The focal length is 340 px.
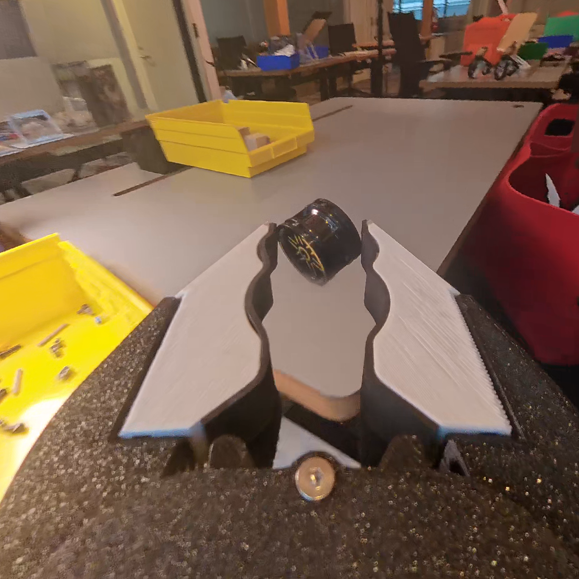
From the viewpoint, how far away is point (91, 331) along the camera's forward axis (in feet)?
1.478

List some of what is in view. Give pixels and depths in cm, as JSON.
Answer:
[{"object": "smooth grey bench", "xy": [381, 163], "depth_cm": 64.4}]

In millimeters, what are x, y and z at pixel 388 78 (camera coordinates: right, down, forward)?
(1401, -2936, 4366)

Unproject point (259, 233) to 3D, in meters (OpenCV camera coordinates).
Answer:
(-0.010, -0.021, 0.125)

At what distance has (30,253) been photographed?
0.442 m

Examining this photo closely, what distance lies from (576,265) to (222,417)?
0.557 meters

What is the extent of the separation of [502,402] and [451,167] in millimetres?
635

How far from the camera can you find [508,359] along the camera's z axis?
0.073 m

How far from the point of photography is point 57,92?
1.652 m

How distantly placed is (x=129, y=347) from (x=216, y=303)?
0.022 metres

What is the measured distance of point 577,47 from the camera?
2772 mm

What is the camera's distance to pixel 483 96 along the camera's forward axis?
1.900m

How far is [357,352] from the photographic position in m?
0.291

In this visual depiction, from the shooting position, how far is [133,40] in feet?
12.556

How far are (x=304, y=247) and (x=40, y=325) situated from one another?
1.534 feet
